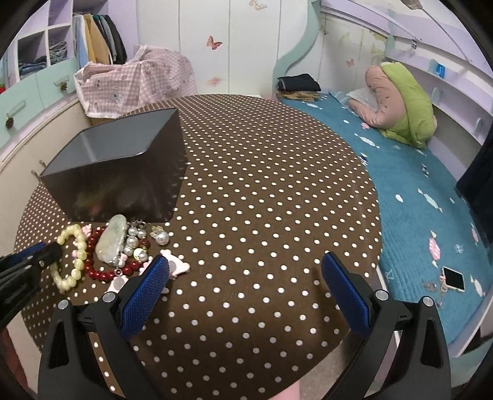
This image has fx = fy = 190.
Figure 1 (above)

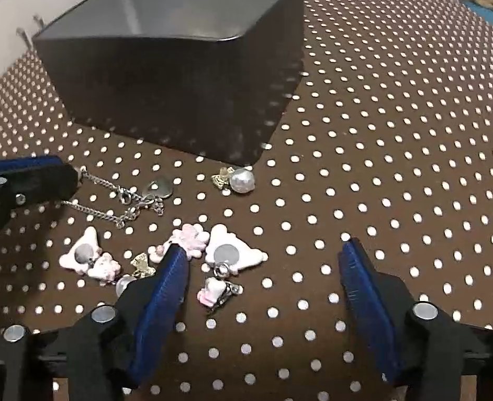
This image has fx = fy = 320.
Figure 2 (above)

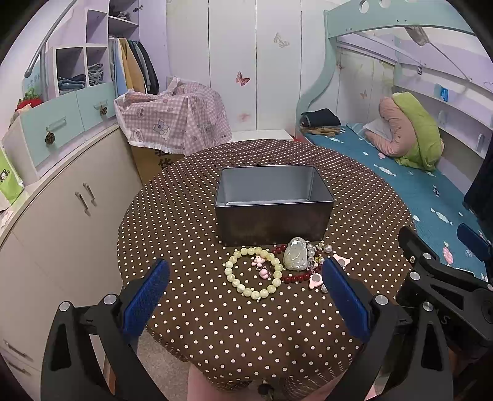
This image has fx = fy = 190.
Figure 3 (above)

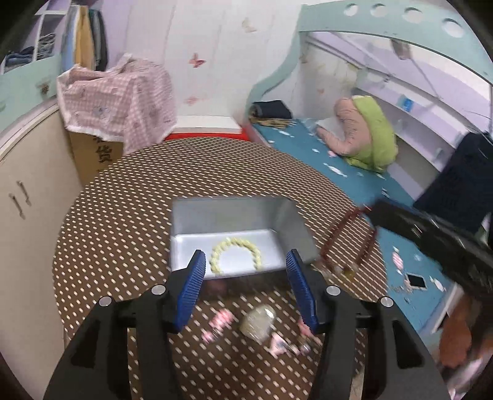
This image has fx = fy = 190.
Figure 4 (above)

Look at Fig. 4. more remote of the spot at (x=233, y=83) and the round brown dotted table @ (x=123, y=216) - The spot at (x=233, y=83).
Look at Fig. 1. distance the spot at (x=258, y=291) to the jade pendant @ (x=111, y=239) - 12cm.
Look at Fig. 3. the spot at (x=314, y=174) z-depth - 28cm.
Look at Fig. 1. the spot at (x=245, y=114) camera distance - 32cm.
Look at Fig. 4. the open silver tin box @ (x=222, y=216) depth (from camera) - 23cm.
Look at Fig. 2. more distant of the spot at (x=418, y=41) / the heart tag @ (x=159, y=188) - The spot at (x=418, y=41).
